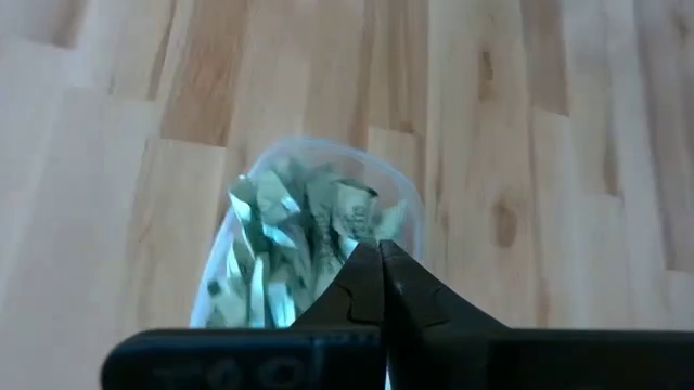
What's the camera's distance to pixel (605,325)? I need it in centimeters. Approximately 26.2 centimeters.
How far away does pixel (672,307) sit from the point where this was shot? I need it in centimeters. Approximately 28.5 centimeters.
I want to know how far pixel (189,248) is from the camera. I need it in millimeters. Approximately 196 millimeters.
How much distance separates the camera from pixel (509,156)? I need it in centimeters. Approximately 26.9 centimeters.
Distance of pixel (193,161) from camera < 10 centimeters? No.
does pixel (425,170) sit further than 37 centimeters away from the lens No.
